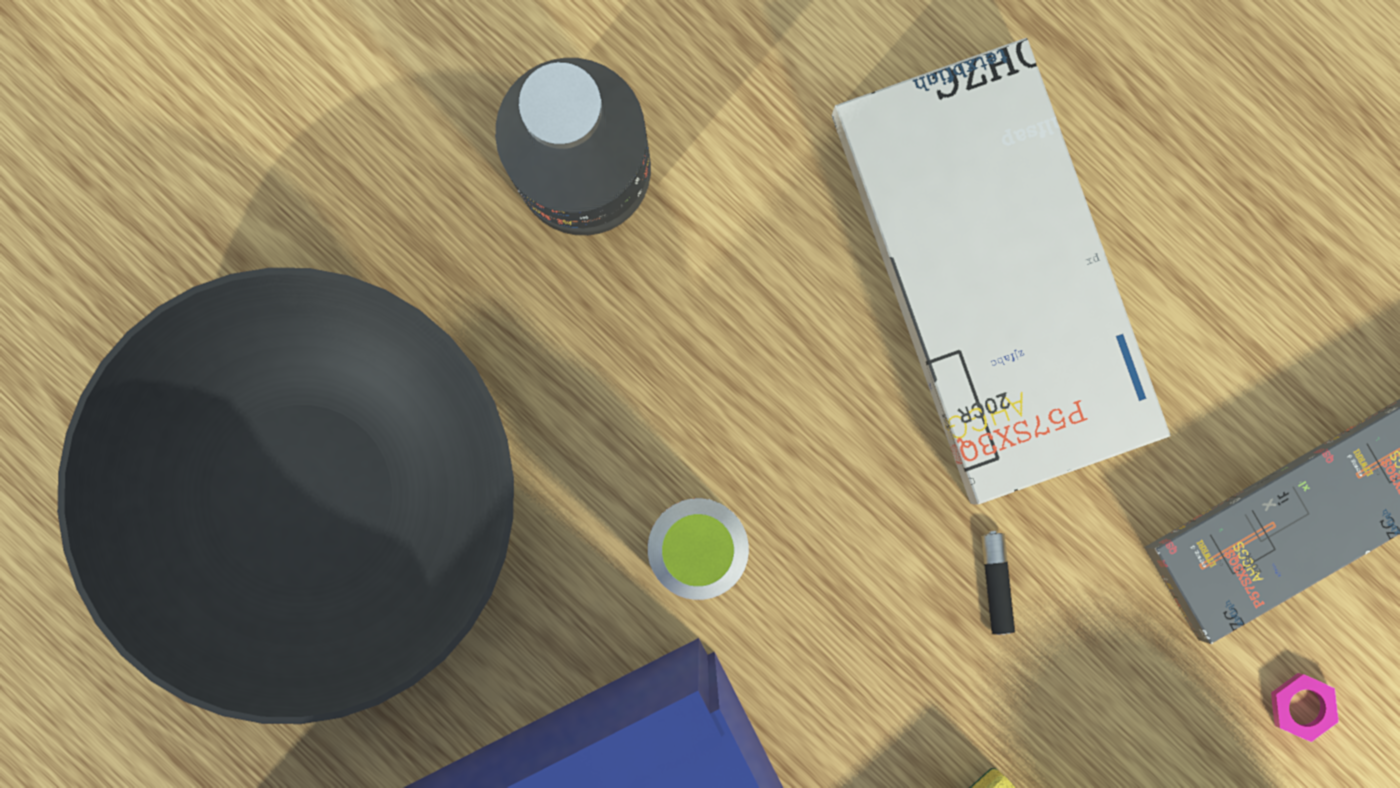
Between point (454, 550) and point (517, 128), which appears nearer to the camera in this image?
point (517, 128)

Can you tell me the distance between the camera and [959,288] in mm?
1342

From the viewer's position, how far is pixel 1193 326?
54.32 inches

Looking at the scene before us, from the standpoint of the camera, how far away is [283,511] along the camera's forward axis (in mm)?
1373

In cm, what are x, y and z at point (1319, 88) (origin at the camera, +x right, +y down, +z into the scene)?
(27.4, -13.5, 138.3)

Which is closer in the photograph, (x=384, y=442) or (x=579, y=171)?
(x=579, y=171)

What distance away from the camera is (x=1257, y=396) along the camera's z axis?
4.523 feet

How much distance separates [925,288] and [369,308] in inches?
9.40

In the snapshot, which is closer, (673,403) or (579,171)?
(579,171)

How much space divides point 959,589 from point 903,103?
0.215 m

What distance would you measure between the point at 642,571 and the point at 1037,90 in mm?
271

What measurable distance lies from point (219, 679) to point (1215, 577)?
42.9 centimetres

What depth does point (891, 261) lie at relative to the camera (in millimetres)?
1343

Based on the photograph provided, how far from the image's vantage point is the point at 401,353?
1354mm

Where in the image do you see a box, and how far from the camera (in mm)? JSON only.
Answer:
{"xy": [999, 272], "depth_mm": 1342}

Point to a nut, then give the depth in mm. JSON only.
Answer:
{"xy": [1323, 717], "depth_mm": 1361}

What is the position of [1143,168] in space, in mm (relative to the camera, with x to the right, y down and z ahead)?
(196, -100, 1382)

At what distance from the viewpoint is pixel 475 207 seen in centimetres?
138.1

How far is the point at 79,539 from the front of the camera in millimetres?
1329
